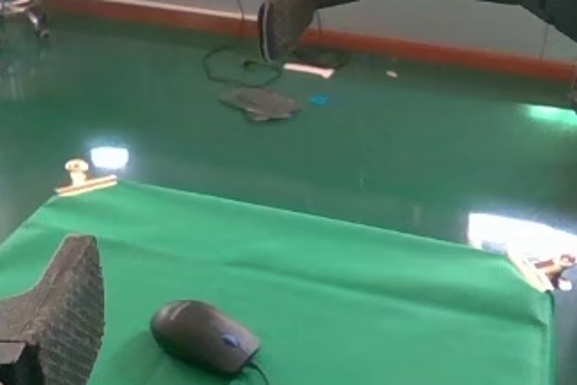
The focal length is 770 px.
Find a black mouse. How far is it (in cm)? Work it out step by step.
Pixel: (194, 331)
Edges: (161, 309), (243, 364)
Apparent size = sqrt((243 - 161)^2 + (364 - 309)^2) = 99 px
True size ≈ 9.6 cm
Depth = focal length * true size / apparent size = 770 * 9.6 / 99 = 74.7 cm
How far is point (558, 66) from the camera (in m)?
3.107
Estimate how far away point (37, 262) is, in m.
0.826
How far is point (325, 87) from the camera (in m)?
2.989
